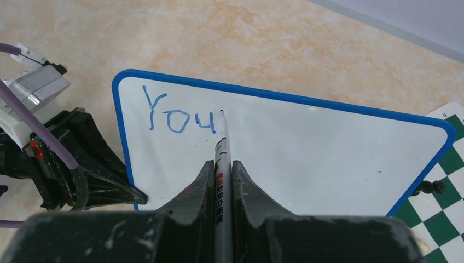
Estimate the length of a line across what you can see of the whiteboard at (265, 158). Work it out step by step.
Physical size ≈ 29.2 cm
Edge pixels: (121, 137), (419, 182)
Size in pixels = sqrt((419 - 121)^2 + (182 - 137)^2) = 301 px
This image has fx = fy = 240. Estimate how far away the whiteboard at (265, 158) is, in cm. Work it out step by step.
Depth = focal length * physical size / size in pixels = 240 * 29.2 / 301 = 23.3 cm
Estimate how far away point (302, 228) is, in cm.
3.3
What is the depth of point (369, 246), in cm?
3.2
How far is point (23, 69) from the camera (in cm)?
38.7
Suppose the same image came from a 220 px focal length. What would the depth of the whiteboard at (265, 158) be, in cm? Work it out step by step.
Depth = focal length * physical size / size in pixels = 220 * 29.2 / 301 = 21.3 cm
